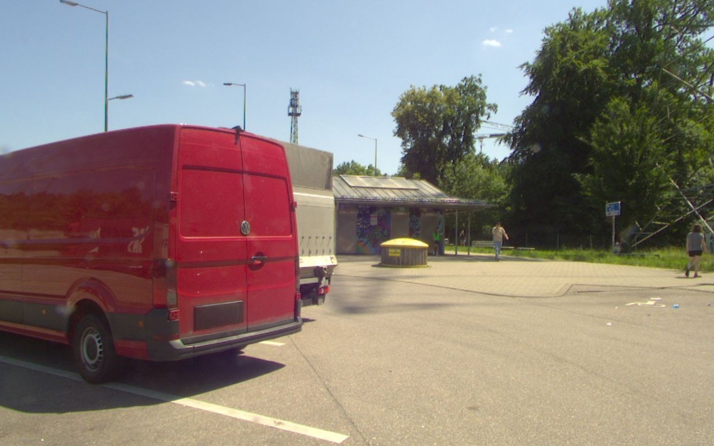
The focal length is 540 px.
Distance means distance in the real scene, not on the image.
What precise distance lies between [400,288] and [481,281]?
3386 millimetres

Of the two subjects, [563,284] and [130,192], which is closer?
[130,192]

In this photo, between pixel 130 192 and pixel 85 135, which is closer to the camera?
pixel 130 192

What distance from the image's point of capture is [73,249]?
218 inches

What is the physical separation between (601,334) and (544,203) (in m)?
49.9

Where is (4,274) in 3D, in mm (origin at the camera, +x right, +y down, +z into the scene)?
(-4336, 613, 6419)

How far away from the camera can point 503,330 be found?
8.52m

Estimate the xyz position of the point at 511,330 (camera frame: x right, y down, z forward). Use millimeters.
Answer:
(2402, 1623, 8492)

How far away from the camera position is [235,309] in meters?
5.37

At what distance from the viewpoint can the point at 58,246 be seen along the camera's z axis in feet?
18.8

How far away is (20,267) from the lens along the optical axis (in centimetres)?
619

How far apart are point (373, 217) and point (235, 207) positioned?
2438cm

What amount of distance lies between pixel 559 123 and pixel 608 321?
46377 mm

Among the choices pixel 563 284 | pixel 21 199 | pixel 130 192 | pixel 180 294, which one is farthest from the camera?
pixel 563 284

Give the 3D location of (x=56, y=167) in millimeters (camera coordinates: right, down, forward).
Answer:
(-3425, -607, 5977)

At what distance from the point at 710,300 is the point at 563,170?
1526 inches

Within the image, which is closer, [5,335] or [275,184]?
[275,184]

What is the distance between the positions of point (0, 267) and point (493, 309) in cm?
840

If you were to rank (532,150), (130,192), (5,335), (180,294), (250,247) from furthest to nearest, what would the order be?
(532,150), (5,335), (250,247), (130,192), (180,294)

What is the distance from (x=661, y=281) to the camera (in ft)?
55.0

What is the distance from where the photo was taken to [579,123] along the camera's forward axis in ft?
174

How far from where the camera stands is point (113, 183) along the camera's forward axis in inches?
209

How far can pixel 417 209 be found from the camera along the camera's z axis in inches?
1197
